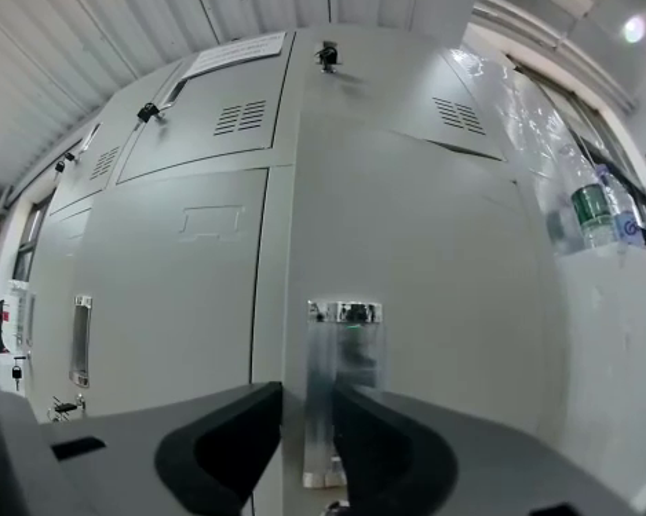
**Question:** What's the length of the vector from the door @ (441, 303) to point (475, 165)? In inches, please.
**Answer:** 6.7 in.

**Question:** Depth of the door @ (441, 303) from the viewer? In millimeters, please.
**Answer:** 158 mm.

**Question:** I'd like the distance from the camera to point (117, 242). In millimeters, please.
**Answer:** 183 mm.

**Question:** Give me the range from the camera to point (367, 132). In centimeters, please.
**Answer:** 21.6 cm.

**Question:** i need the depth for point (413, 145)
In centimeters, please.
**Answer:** 21.3 cm.

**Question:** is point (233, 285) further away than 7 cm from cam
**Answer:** Yes.

